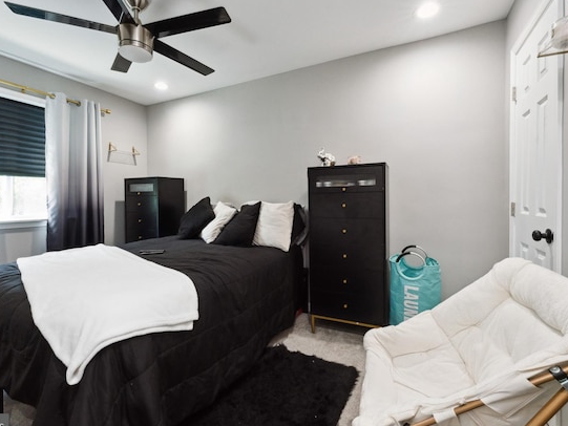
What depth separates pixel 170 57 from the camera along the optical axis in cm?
212

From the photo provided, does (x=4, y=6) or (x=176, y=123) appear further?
(x=176, y=123)

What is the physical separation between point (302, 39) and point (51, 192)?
2.97 meters

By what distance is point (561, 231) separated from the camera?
141cm

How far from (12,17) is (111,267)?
216 centimetres

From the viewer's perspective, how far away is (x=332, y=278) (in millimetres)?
2526

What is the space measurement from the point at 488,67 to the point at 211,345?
9.67ft

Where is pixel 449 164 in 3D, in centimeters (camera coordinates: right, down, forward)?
(143, -42, 253)

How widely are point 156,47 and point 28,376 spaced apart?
81.7 inches

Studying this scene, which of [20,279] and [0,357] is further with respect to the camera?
[20,279]

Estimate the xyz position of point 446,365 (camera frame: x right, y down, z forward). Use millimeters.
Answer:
(804, 758, 1450)

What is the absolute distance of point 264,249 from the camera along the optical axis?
2.54 meters

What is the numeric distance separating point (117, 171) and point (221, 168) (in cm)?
144

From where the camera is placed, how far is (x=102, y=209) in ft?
11.0

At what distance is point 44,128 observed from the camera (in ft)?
9.91

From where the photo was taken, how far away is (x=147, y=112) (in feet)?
13.6

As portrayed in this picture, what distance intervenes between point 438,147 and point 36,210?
414cm

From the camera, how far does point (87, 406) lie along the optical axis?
3.22ft

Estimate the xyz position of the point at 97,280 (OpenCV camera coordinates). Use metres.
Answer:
(-0.95, 0.34, 1.41)

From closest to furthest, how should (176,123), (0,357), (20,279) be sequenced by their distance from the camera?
(0,357)
(20,279)
(176,123)

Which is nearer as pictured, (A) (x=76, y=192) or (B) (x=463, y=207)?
(B) (x=463, y=207)

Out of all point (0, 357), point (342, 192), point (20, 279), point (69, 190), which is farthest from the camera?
point (69, 190)

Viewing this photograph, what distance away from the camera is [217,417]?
4.98 feet
